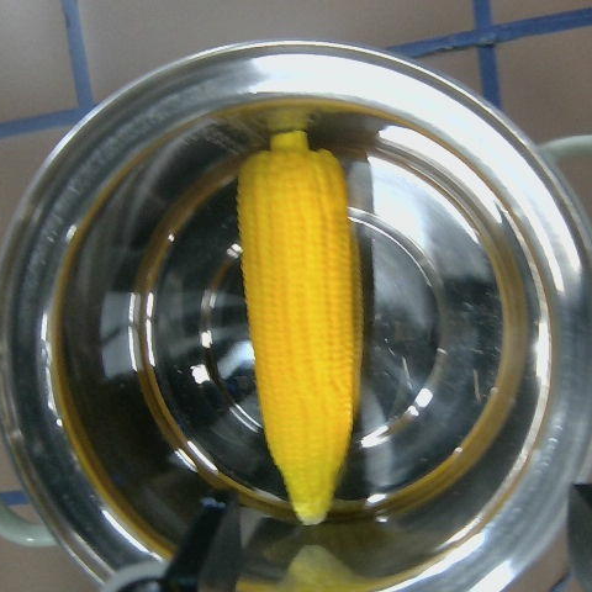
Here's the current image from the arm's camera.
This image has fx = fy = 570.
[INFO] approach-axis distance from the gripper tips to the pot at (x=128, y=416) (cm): 11
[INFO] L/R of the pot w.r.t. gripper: left
